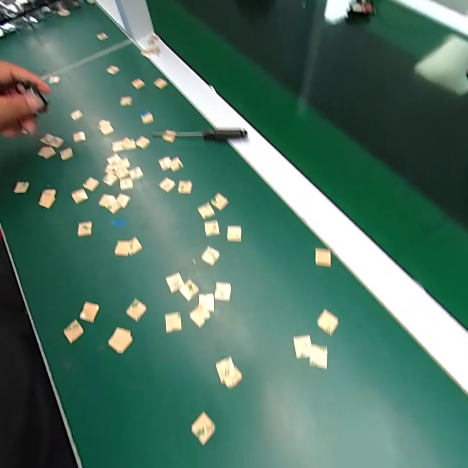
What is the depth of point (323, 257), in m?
0.289
